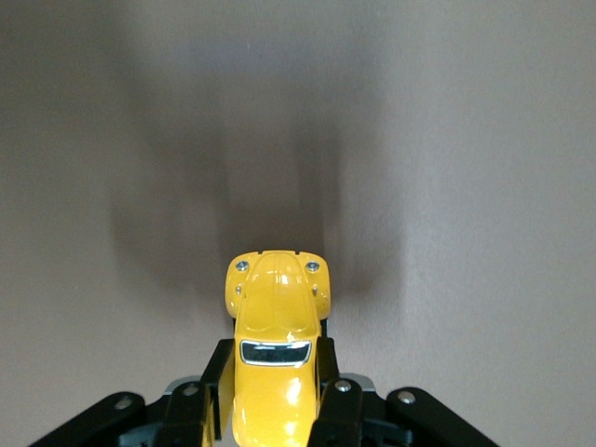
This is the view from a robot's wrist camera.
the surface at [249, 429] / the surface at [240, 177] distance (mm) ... 106
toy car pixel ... [274, 358]
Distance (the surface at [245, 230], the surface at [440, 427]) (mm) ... 115
